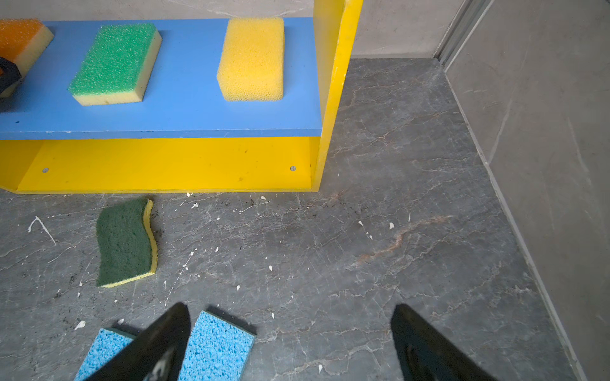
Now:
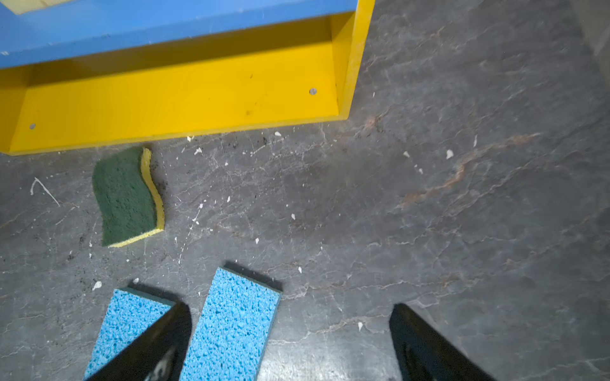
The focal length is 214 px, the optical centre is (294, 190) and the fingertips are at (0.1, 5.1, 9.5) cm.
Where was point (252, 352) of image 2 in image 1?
out of view
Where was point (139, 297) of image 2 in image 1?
[124, 336]
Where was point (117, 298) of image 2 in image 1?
[102, 337]
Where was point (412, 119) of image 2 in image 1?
[365, 197]
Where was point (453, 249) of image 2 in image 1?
[393, 302]
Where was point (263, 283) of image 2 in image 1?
[240, 327]
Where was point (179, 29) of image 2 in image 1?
[204, 133]
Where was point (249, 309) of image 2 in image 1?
[226, 350]
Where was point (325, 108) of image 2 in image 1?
[301, 182]
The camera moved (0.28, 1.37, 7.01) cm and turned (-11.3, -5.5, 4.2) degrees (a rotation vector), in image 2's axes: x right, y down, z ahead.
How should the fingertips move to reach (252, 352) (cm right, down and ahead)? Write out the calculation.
Match in image 1: out of view, so can't triangulate
Estimated depth ≈ 21.4 cm
Right of the camera ≈ -4.2 cm
Down from the camera ≈ 15.1 cm
From the fingertips = (right, down, depth) - fingertips = (-4.2, 15.1, 21.4) - (0.1, 5.1, 9.5) = (-4.3, 10.0, 11.9) cm
Between the fingers? no
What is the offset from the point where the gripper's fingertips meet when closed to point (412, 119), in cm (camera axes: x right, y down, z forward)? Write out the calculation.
Match in image 1: (365, 197)
Lens distortion: small, but non-square pixels can throw off triangulation
Estimated depth ≈ 26.5 cm
Right of the camera ≈ 14.8 cm
Down from the camera ≈ -8.2 cm
From the fingertips = (right, down, depth) - fingertips = (14.8, -8.2, 26.5) - (0.1, 5.1, 9.5) = (14.7, -13.3, 17.0) cm
Between the fingers? no
